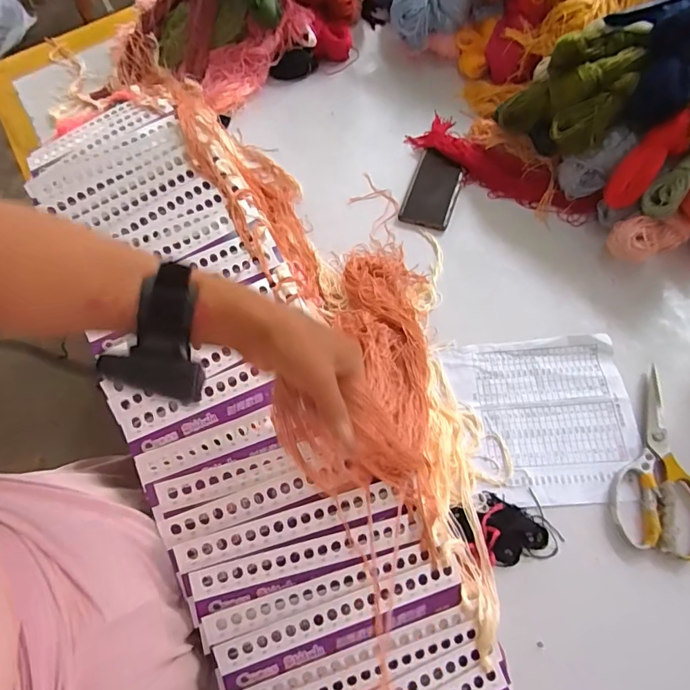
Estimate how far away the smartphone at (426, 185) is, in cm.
71.9
